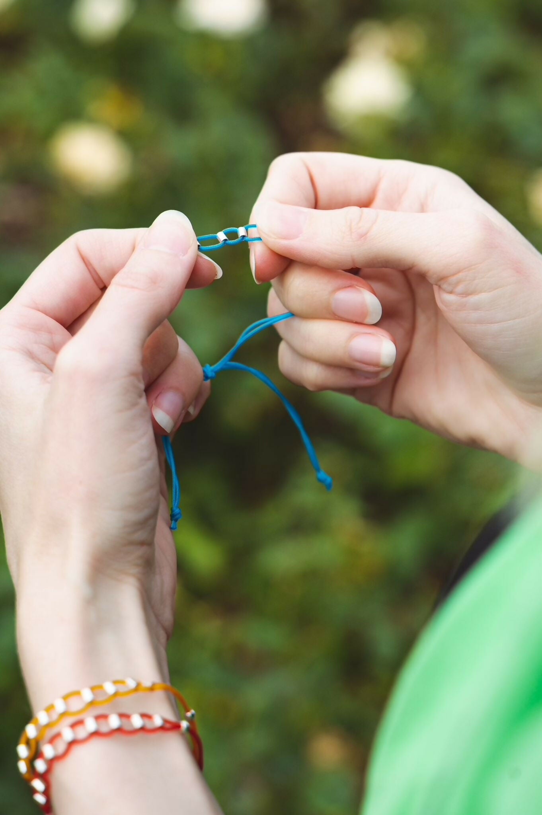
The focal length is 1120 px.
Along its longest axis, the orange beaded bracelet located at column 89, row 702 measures 6.0 centimeters.
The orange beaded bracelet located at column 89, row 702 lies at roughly 38.5 centimeters from the camera.
